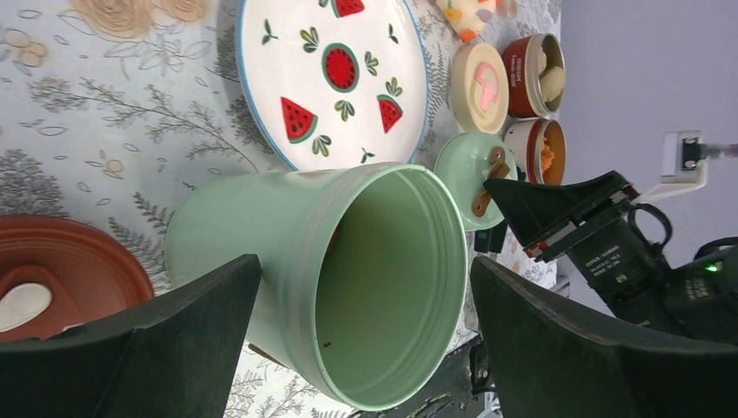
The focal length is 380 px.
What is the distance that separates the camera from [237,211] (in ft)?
0.59

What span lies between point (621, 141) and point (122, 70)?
795 mm

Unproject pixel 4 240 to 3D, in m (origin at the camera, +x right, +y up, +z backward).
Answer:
(-0.170, -0.013, -0.172)

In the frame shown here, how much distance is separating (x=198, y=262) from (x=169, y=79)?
122mm

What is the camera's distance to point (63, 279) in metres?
0.19

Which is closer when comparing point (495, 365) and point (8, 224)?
point (495, 365)

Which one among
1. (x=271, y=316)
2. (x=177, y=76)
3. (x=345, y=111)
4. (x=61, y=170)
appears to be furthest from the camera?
(x=345, y=111)

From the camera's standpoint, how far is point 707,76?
61.4cm

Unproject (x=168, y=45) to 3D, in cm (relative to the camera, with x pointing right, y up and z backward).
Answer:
(-12.7, 10.5, -23.2)

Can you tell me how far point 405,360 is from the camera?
0.603 feet

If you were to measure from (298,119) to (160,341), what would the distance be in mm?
237

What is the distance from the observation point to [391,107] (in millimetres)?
367

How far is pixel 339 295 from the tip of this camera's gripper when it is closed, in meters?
0.09

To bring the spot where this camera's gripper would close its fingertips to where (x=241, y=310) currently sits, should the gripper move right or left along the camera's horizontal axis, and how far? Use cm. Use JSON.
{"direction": "left", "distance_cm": 4.2}

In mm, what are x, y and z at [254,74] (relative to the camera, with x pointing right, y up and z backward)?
(-82, 97, -262)

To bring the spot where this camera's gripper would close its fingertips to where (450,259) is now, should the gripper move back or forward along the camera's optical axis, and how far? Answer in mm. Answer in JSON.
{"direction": "forward", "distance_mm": 42}

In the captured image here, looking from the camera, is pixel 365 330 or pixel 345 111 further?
pixel 345 111

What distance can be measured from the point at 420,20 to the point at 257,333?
1.227 ft

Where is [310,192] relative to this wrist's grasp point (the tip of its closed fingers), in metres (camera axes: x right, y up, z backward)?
(-0.022, 0.027, -0.003)

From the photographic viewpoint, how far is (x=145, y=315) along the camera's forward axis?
8.4 cm

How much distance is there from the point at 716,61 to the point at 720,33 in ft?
0.14

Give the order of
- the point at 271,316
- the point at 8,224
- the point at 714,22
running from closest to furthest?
the point at 271,316, the point at 8,224, the point at 714,22

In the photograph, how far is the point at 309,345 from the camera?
130mm

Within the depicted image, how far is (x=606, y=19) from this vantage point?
699mm

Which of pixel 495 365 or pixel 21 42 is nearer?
pixel 495 365

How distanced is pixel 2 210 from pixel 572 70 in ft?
2.84

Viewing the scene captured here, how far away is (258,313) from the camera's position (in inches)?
5.95
